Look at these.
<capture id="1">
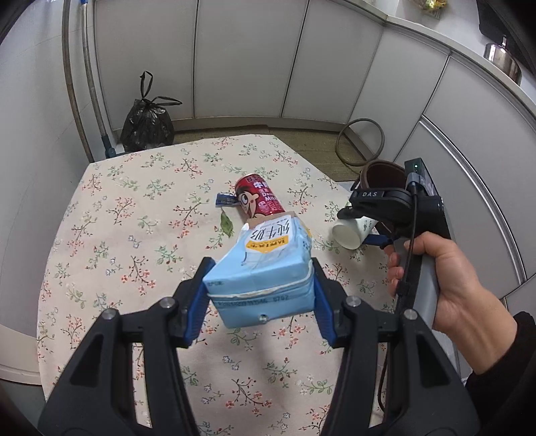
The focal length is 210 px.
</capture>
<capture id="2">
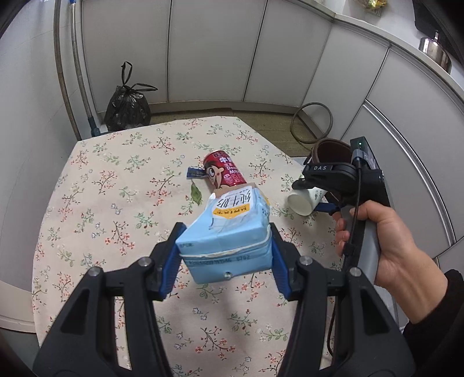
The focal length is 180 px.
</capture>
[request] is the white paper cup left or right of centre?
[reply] Right.
